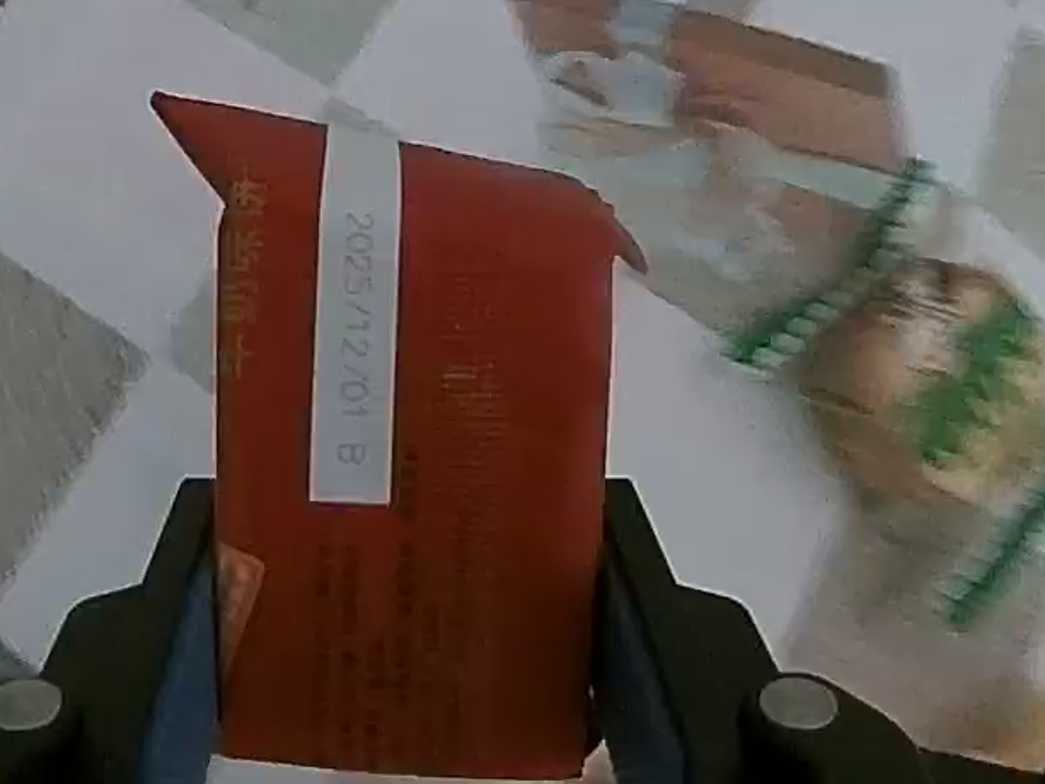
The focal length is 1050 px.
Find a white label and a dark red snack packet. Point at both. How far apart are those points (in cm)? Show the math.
White label: pixel (358, 219), depth ≈ 10.3 cm
Dark red snack packet: pixel (415, 304), depth ≈ 10.1 cm
Offset in the image plane ≈ 1.0 cm
Depth offset = 10.3 - 10.1 = 0.2 cm
Straight-line distance = sqrt(offset in the image plane^2 + depth offset^2) = sqrt(1.0^2 + 0.2^2) = 1.0 cm
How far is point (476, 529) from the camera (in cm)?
9.9
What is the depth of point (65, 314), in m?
0.183
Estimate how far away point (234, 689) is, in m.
0.099
